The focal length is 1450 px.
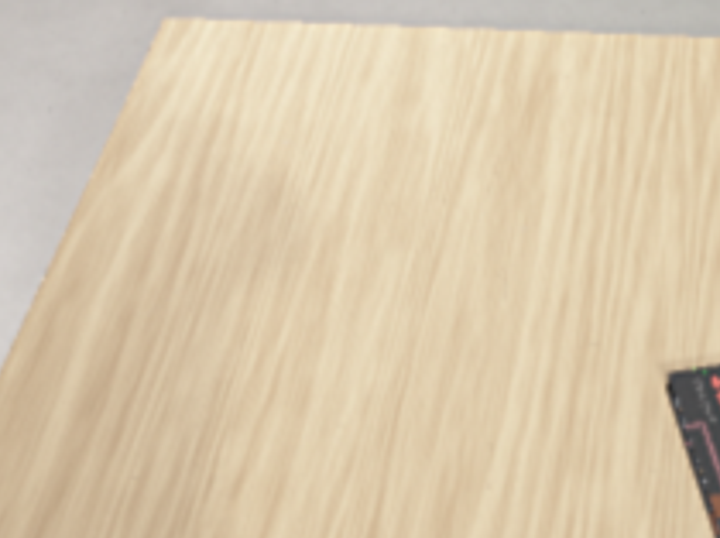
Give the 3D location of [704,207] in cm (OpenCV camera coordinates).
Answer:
(13.1, -2.3, 56.6)

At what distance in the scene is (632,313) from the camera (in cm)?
53.4

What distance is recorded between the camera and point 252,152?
61.6cm

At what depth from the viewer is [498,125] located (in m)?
0.611

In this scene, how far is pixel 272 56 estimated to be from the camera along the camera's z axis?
659mm

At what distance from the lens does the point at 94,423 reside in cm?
52.4

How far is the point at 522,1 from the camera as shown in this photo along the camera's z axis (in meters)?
2.116

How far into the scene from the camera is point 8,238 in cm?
189.5

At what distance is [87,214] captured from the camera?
0.601m

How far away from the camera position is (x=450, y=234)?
57.1 cm
